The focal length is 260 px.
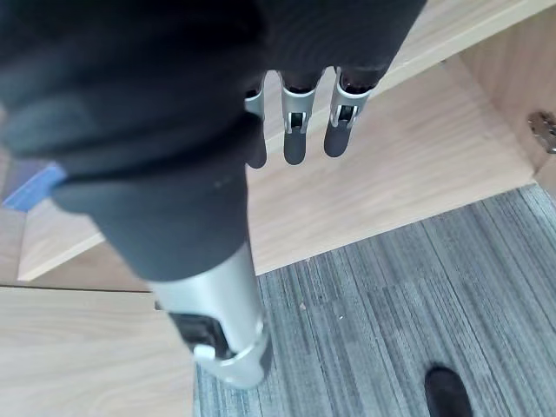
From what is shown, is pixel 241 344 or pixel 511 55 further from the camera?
pixel 511 55

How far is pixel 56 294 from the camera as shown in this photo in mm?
475

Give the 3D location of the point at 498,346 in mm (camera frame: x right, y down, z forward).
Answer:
(416, 231, 472)

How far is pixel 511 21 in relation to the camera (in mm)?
170

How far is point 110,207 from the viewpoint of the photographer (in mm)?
47

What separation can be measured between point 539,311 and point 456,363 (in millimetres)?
171

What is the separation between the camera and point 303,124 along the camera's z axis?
0.517 feet

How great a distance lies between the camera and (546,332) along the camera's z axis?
444 mm

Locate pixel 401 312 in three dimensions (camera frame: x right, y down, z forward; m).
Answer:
(0.282, 0.199, 0.562)

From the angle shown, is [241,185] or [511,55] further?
[511,55]

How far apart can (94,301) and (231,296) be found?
59.4cm

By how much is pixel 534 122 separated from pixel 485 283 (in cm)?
29.6

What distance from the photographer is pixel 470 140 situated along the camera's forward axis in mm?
519

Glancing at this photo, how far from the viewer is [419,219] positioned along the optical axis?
0.576 metres

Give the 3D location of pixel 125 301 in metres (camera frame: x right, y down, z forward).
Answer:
(-0.322, 0.184, 0.586)

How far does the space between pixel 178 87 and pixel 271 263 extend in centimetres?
64.2

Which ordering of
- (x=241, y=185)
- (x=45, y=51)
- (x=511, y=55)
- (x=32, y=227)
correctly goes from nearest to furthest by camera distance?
1. (x=45, y=51)
2. (x=241, y=185)
3. (x=511, y=55)
4. (x=32, y=227)

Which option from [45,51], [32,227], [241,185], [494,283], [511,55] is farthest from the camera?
[494,283]

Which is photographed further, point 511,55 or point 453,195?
point 453,195

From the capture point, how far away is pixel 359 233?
1.956ft

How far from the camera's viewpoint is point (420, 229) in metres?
0.584

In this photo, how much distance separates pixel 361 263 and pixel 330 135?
0.527 meters

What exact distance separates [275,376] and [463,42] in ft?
2.340
